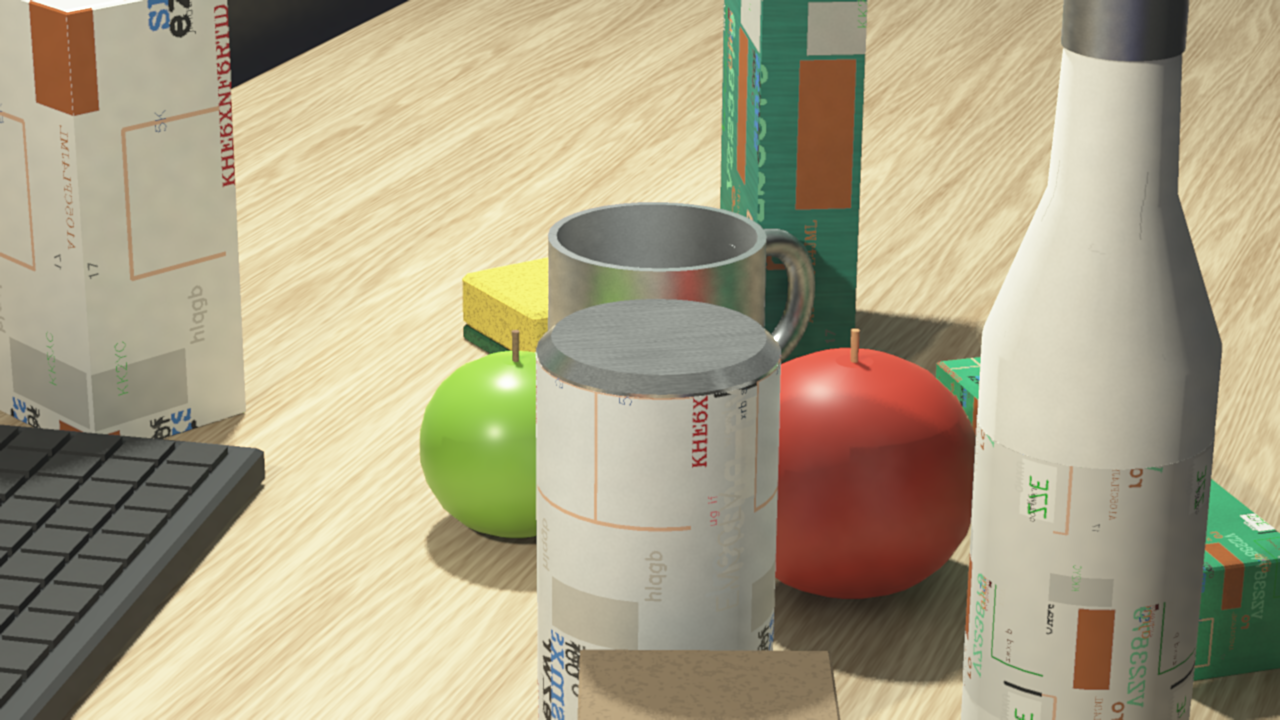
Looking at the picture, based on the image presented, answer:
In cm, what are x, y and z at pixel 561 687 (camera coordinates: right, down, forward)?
(-2.2, 9.0, 76.1)

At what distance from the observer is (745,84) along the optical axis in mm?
1030

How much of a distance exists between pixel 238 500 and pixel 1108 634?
343 mm

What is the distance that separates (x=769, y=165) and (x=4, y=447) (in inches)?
11.36

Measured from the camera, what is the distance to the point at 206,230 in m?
0.98

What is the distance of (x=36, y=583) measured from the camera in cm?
84.1

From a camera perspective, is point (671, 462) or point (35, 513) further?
point (35, 513)

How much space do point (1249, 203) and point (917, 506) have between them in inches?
18.85

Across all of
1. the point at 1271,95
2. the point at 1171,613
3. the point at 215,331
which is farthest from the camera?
the point at 1271,95

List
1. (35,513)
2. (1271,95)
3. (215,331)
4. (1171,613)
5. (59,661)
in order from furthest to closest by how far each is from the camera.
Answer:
(1271,95), (215,331), (35,513), (59,661), (1171,613)

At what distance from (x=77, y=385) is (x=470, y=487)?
0.17m

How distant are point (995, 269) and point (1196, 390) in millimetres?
491

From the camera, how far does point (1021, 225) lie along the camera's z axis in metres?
1.23

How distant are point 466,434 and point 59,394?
0.18 meters

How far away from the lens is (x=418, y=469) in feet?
3.17

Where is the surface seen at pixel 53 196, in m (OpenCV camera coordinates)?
(-0.201, -0.056, 0.949)

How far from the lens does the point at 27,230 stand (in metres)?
0.97

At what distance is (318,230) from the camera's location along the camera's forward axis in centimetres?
121.2

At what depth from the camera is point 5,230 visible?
97.8 cm

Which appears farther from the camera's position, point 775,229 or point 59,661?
point 775,229

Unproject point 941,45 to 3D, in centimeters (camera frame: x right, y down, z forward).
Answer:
(16.5, -17.2, 151.8)

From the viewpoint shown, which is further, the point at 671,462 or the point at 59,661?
the point at 59,661

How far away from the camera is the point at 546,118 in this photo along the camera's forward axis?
1.38 m
